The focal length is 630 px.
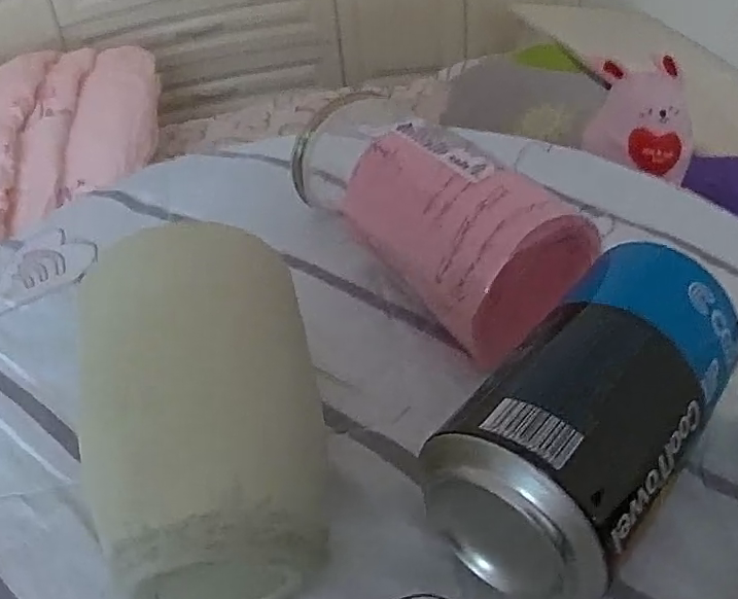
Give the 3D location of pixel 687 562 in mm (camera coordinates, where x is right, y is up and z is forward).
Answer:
(106, -77, 174)

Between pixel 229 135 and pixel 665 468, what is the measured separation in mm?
1318

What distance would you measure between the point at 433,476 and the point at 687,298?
96 mm

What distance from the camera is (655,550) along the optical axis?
0.18 metres

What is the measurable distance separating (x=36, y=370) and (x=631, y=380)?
229 mm

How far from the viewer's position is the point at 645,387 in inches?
6.16

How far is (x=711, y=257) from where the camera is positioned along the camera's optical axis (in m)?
0.29

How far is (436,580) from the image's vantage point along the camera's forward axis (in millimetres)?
174

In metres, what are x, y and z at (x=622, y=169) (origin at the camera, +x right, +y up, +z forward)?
(0.151, 0.083, 0.354)

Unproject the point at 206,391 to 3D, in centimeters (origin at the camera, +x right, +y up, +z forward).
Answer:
(-4.1, -2.3, 15.6)

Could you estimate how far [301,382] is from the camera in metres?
0.18

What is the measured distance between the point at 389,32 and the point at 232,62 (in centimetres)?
47.0

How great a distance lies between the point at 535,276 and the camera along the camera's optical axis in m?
0.21

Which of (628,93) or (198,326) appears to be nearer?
(198,326)

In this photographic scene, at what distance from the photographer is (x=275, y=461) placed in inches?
5.89

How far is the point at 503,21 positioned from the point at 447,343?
187.1cm

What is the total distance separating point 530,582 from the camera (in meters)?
0.15

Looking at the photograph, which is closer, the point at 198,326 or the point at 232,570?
the point at 232,570

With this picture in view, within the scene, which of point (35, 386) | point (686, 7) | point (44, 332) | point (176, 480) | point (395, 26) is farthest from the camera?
point (395, 26)

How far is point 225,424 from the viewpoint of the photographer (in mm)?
151

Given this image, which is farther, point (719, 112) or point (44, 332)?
point (719, 112)

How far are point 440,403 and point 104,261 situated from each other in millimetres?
125

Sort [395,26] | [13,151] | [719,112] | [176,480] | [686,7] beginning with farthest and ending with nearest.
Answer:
[395,26] → [686,7] → [719,112] → [13,151] → [176,480]
